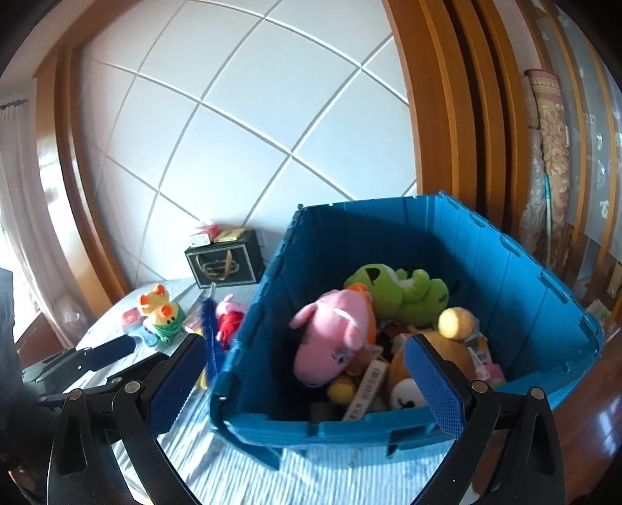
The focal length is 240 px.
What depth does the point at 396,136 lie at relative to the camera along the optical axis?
28.33 inches

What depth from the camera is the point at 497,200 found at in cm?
63.8

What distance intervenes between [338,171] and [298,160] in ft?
0.485

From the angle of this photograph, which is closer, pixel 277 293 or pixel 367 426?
pixel 367 426

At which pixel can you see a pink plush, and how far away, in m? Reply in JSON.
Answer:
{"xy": [334, 338], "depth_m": 0.237}

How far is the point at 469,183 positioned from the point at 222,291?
3.238 feet

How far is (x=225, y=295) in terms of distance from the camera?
86.8cm

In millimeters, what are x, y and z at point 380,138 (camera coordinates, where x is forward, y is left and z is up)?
(731, -262, 443)

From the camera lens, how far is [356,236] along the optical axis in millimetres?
649

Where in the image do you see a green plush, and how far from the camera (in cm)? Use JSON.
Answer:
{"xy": [400, 290], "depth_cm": 39.9}

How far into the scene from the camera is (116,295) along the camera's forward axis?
3.412ft

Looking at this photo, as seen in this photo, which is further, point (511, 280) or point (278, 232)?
point (278, 232)

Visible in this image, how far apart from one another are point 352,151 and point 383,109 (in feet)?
0.646

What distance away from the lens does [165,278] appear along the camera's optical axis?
1.090 metres

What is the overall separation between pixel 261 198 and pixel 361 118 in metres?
0.472

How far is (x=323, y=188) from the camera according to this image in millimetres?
839

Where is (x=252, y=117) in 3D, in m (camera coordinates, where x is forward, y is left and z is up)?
(0.722, 0.192, 0.526)

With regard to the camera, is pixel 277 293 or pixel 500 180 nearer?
pixel 277 293

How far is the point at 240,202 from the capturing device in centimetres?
88.5
